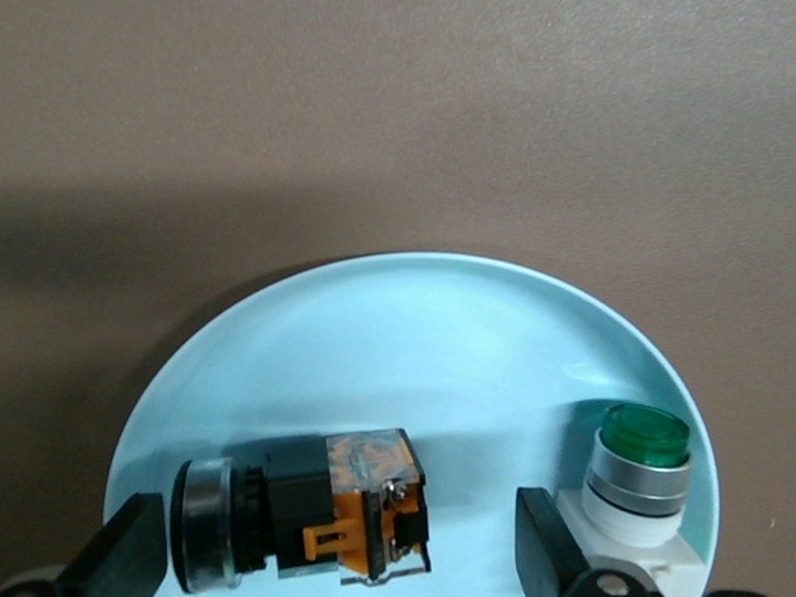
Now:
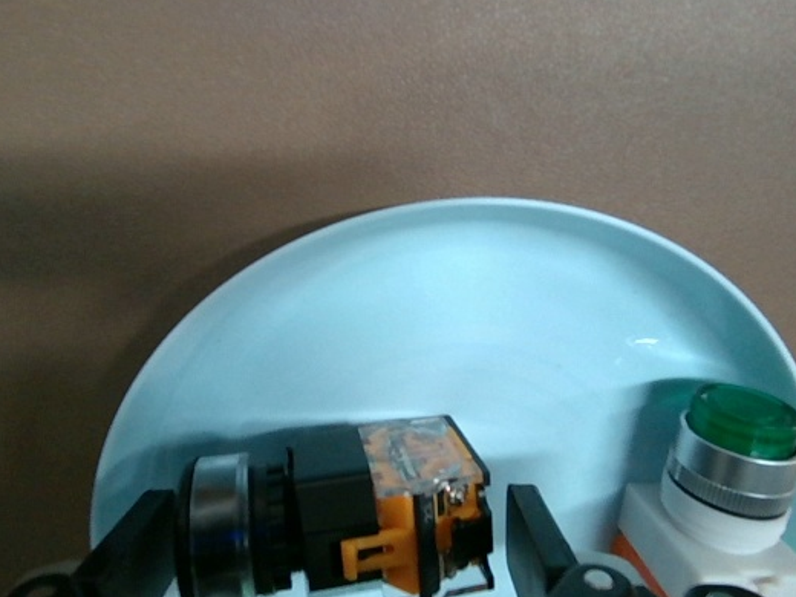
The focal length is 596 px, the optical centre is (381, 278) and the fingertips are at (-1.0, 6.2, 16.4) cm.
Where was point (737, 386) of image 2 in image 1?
[640, 405]
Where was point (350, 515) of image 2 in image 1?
[311, 507]
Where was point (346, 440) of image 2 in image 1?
[314, 447]
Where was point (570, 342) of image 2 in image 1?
[504, 368]
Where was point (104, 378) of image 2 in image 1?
[116, 394]
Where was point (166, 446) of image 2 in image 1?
[167, 450]
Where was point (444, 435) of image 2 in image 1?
[396, 445]
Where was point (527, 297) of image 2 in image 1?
[469, 331]
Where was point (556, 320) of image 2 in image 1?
[492, 350]
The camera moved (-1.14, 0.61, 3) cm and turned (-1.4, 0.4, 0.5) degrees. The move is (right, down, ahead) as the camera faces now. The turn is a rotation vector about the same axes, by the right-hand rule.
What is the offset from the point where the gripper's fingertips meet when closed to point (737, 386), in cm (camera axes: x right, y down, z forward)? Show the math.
Match in image 1: (640, 405)
Lens distortion: small
Corrected for the turn = (640, 405) rotated by (1.4, -0.4, -0.5) degrees = (635, 387)
Parallax in x = 635 − 737 = -102 px
Pixels from centre = 635 − 381 = 254 px
Depth = (focal length × move right − pixels from centre × move ahead) ÷ parallax = (596 × (-1.14) − 254 × 3) ÷ (-102) = (-679.44 − 762) ÷ (-102) = -1441.44 ÷ (-102) = 14.1 cm
Right of the camera = (x − centre x) × depth ÷ focal length = (737 − 381) × 14.1 ÷ 596 = 8.4 cm
Down from the camera = (y − centre y) × depth ÷ focal length = (386 − 278) × 14.1 ÷ 596 = 2.6 cm
Offset = (right, down, depth) − fingertips = (8.4, 2.6, 14.1) − (-1.0, 6.2, 16.4) = (9.4, -3.6, -2.3) cm
Between the fingers? no
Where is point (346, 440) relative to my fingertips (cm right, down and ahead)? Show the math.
Match in image 1: (314, 447)
Lens distortion: small
Corrected for the turn = (314, 447) rotated by (1.4, -0.4, -0.5) degrees = (312, 432)
Parallax in x = 312 − 346 = -34 px
Pixels from centre = 312 − 381 = -69 px
Depth = (focal length × move right − pixels from centre × move ahead) ÷ parallax = (596 × (-1.14) − (-69) × 3) ÷ (-34) = (-679.44 − (-207)) ÷ (-34) = -472.44 ÷ (-34) = 13.9 cm
Right of the camera = (x − centre x) × depth ÷ focal length = (346 − 381) × 13.9 ÷ 596 = -0.8 cm
Down from the camera = (y − centre y) × depth ÷ focal length = (440 − 278) × 13.9 ÷ 596 = 3.8 cm
Offset = (right, down, depth) − fingertips = (-0.8, 3.8, 13.9) − (-1.0, 6.2, 16.4) = (0.2, -2.4, -2.5) cm
Between the fingers? no
